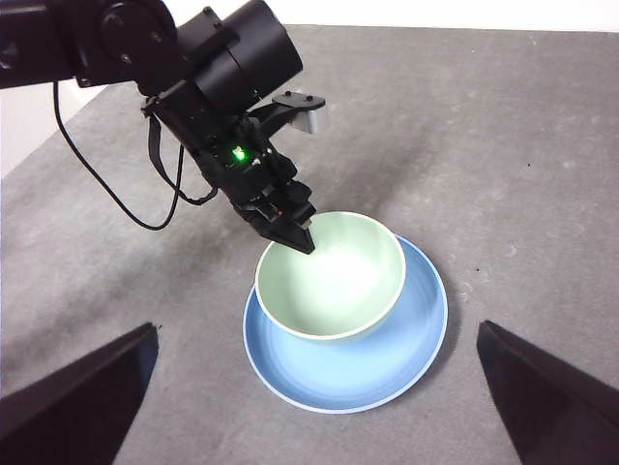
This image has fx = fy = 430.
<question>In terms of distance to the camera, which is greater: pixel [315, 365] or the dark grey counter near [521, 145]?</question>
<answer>the dark grey counter near [521, 145]</answer>
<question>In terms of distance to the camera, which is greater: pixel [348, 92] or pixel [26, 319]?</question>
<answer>pixel [348, 92]</answer>
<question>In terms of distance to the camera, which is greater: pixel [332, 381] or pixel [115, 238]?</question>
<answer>pixel [115, 238]</answer>
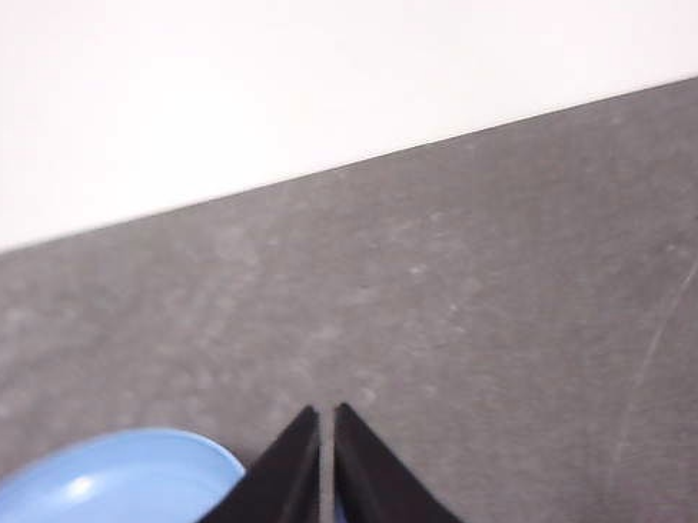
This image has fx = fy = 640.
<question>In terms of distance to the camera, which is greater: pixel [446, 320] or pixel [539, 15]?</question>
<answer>pixel [539, 15]</answer>
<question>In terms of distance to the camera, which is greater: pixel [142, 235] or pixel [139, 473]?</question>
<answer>pixel [142, 235]</answer>
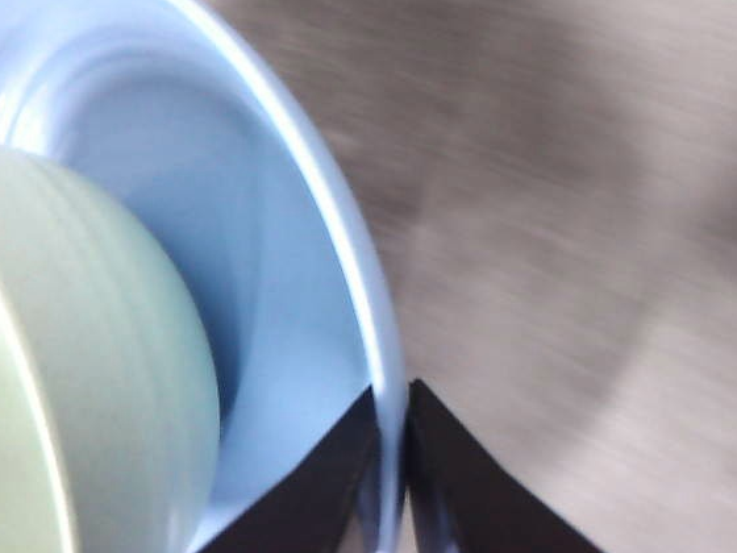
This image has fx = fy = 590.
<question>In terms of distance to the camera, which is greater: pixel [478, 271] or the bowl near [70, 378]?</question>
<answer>pixel [478, 271]</answer>
